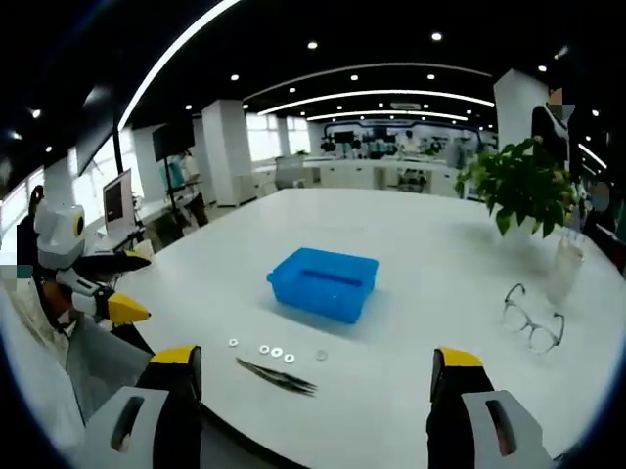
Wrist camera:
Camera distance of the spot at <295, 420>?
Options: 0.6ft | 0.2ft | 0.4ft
0.6ft
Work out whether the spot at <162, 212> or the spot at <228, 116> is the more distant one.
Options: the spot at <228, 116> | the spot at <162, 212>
the spot at <228, 116>
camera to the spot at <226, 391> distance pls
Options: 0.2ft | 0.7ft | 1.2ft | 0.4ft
0.7ft
